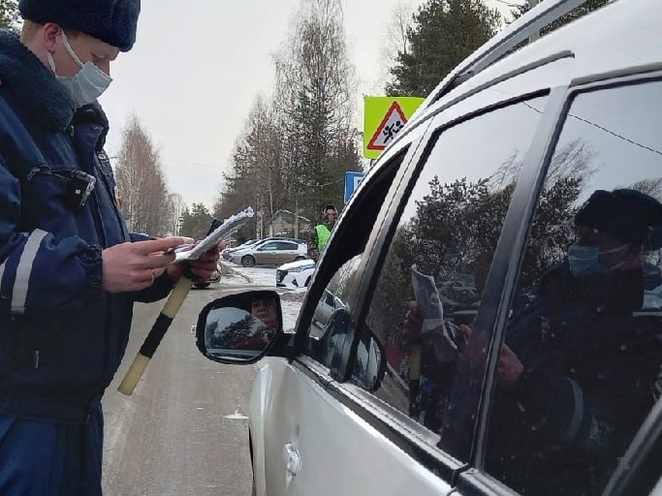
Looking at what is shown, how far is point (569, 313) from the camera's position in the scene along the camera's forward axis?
3.99 ft

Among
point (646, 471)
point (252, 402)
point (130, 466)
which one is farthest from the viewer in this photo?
point (130, 466)

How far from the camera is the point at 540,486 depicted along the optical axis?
1.11m

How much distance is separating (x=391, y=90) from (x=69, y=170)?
45118mm

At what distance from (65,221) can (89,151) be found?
29cm

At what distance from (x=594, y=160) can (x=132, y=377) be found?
66.2 inches

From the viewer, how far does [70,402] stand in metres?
2.25

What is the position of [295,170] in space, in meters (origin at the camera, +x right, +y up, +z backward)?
(-1.92, 4.10, -51.08)

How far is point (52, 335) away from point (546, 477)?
1.41 m

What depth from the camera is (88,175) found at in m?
2.33

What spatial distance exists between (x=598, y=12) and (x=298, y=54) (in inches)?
1880

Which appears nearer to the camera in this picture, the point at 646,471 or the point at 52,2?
the point at 646,471

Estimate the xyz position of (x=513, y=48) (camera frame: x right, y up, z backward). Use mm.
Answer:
(358, 391, -1898)

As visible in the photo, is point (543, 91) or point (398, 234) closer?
point (543, 91)

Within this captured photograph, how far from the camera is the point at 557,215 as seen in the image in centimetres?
129

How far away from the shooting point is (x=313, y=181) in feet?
161

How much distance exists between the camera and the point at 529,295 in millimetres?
1287

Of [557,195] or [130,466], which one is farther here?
[130,466]

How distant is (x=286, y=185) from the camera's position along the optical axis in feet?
191

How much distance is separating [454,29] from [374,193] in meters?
41.0

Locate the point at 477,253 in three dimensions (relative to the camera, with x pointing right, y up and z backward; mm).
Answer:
(231, -9, -1521)

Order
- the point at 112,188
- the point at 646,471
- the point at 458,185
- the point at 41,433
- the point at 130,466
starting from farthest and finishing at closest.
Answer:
the point at 130,466
the point at 112,188
the point at 41,433
the point at 458,185
the point at 646,471

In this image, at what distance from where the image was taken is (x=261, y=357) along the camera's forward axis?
8.17ft
